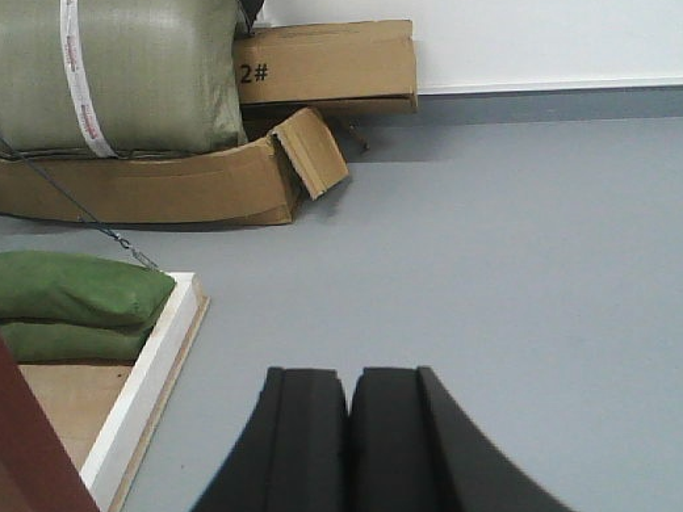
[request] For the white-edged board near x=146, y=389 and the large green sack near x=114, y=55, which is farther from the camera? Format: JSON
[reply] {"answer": "large green sack"}
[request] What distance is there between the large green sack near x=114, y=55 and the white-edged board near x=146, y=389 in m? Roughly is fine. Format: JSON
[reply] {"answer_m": 0.8}
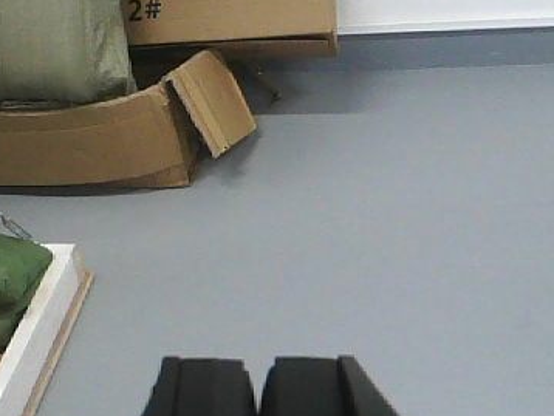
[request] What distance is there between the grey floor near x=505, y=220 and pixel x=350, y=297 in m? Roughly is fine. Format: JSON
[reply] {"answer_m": 0.4}
